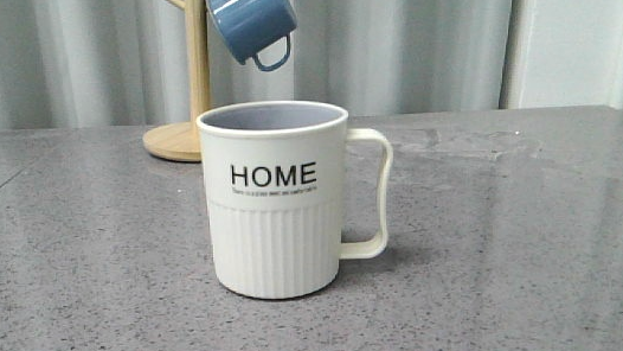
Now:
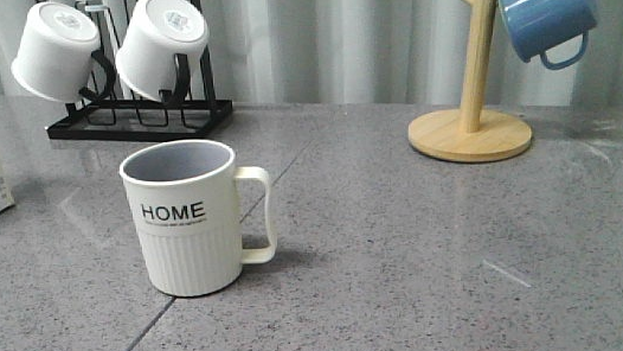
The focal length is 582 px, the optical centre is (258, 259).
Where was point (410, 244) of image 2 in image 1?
[145, 227]
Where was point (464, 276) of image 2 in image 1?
[200, 245]
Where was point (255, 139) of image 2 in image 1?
out of view
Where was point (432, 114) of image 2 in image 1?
[168, 126]
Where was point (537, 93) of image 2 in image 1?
hidden
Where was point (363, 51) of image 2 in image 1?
[92, 74]
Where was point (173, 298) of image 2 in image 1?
out of view
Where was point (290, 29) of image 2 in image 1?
[10, 51]
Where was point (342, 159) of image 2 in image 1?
[75, 168]
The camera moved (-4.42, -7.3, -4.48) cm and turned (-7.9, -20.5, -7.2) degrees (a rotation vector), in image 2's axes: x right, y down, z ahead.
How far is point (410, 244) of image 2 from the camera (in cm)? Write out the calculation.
Same point in image 1: (145, 227)
Lens distortion: small
With the camera's turn undone = (145, 227) rotated by (7.9, 20.5, 7.2) degrees = (365, 144)
Shift in y = 144 − 244 = -100 px
Pixels from centre = 144 − 259 = -115 px
Depth = (focal length × move down − pixels from centre × move ahead) / shift = (582 × (-7.3) − (-115) × (-4.48)) / (-100) = (-4248.6 − 515.2) / (-100) = -4763.8 / (-100) = 47.6 cm
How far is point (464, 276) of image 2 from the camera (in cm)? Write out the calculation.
Same point in image 1: (200, 245)
Lens distortion: small
With the camera's turn undone = (200, 245) rotated by (7.9, 20.5, 7.2) degrees = (420, 168)
Shift in y = 168 − 276 = -108 px
Pixels from centre = 168 − 259 = -91 px
Depth = (focal length × move down − pixels from centre × move ahead) / shift = (582 × (-7.3) − (-91) × (-4.48)) / (-108) = (-4248.6 − 407.68) / (-108) = -4656.28 / (-108) = 43.1 cm
